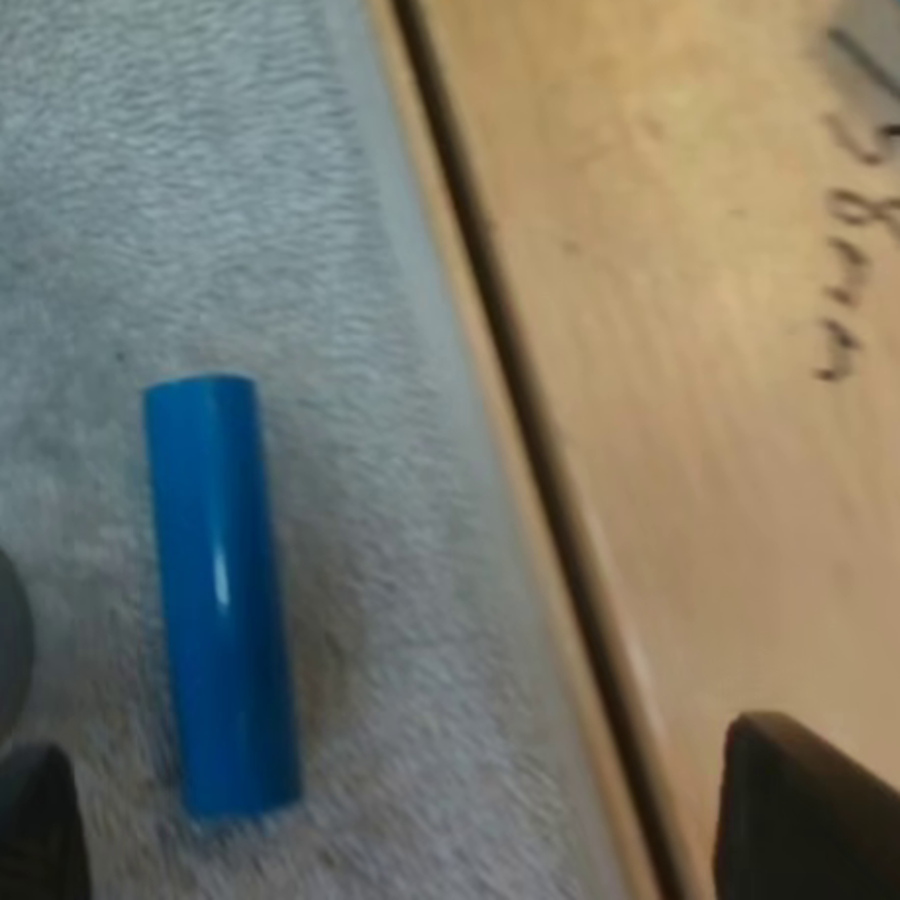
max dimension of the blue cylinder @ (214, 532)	63 mm.
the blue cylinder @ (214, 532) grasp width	17 mm.
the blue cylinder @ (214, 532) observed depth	173 mm.
